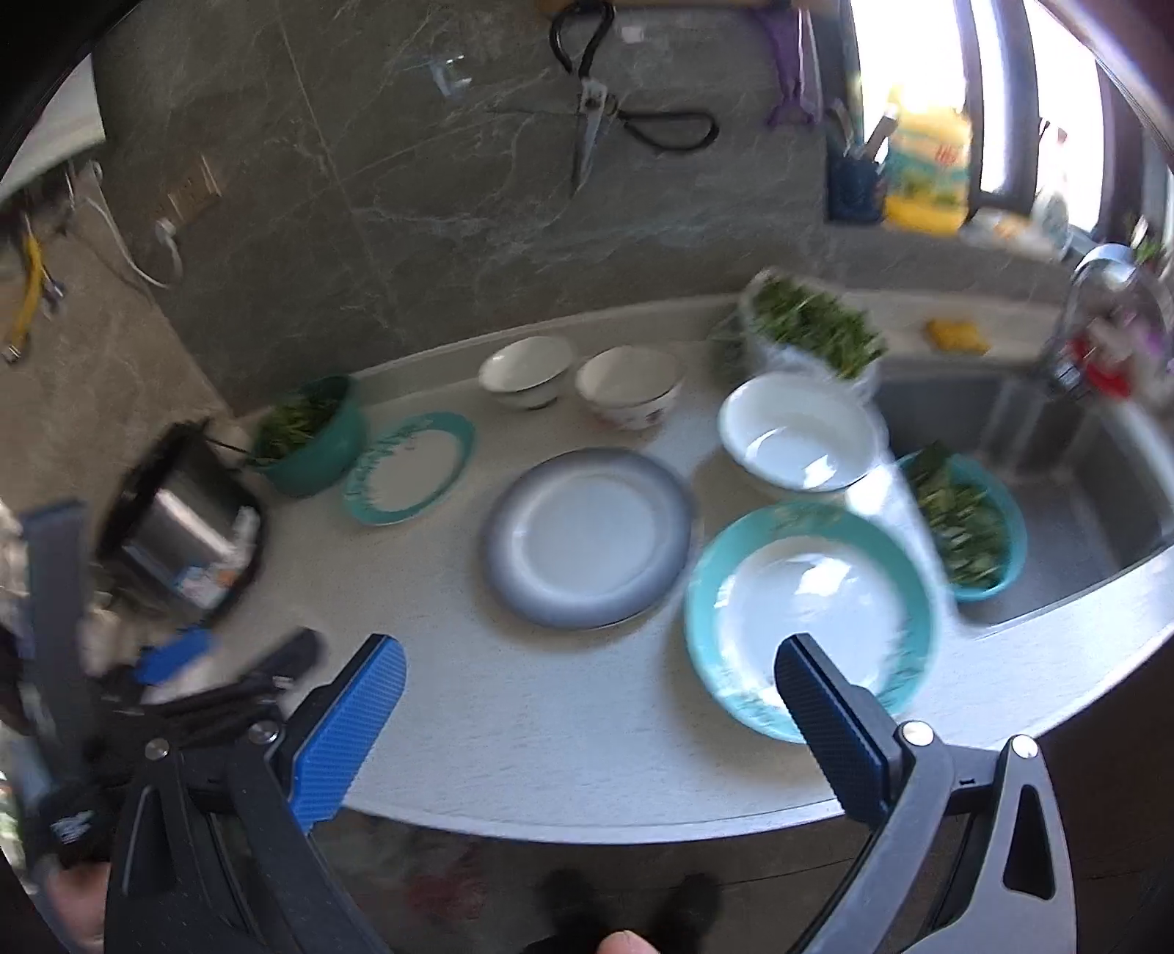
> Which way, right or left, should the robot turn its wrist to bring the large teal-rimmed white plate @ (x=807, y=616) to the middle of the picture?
right
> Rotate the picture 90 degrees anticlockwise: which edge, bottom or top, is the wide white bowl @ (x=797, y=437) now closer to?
top
